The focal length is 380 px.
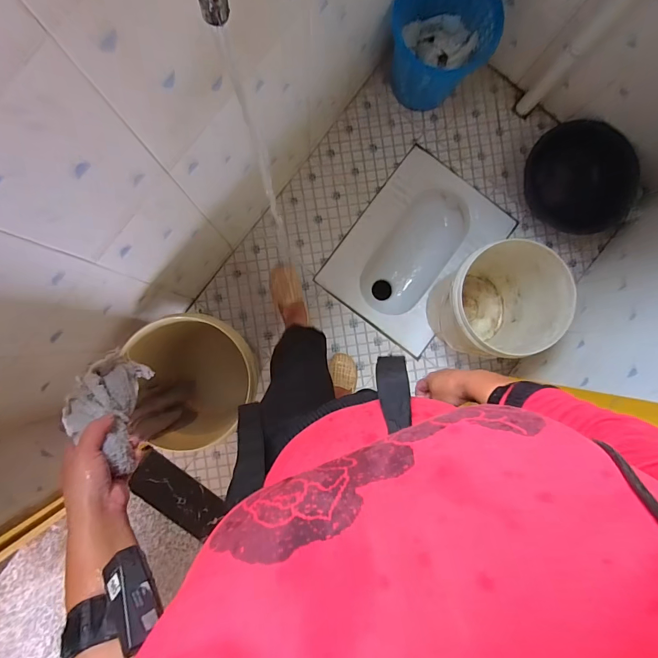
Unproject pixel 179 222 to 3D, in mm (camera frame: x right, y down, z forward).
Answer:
(-315, -223, 783)

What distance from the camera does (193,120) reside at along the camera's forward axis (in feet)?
1.99

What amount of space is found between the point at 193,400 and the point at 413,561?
1077mm

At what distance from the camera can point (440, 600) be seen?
0.15 metres

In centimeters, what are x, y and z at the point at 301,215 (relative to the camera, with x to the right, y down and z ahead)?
(-8.8, -35.5, 118.3)

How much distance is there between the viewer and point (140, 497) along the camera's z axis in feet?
3.67

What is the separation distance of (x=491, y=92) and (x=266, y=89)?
813 mm

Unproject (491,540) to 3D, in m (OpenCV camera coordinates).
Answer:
(0.070, 0.091, 0.164)

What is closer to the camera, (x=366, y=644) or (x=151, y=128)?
(x=366, y=644)

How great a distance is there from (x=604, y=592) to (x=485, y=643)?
0.162 feet

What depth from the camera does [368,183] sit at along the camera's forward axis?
1197mm

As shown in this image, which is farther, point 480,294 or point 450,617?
point 480,294

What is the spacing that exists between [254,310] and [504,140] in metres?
0.94

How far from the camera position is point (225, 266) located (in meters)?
1.17

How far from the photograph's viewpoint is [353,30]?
2.844 feet

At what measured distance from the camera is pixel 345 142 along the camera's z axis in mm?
1189

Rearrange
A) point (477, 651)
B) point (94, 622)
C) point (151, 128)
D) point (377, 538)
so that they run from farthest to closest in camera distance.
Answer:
1. point (151, 128)
2. point (94, 622)
3. point (377, 538)
4. point (477, 651)

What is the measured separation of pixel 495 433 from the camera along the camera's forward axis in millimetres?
213

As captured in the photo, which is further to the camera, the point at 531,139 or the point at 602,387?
the point at 531,139

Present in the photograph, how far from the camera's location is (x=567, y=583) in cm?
14.7

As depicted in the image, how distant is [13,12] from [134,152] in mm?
228

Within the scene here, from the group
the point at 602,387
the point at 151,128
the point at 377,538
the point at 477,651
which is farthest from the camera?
the point at 602,387

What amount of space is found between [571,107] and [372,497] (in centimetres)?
136.0
